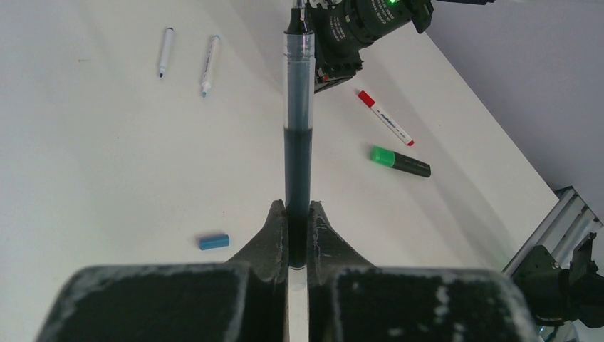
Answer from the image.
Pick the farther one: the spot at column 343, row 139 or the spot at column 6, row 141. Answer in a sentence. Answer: Of the spot at column 343, row 139 and the spot at column 6, row 141, the one with the larger depth is the spot at column 343, row 139.
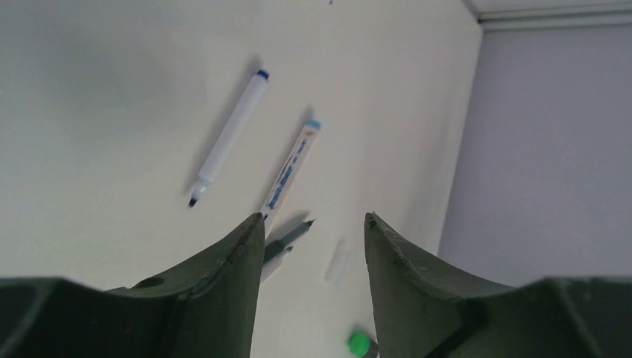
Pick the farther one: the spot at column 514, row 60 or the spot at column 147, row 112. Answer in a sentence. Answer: Of the spot at column 514, row 60 and the spot at column 147, row 112, the one with the larger depth is the spot at column 514, row 60.
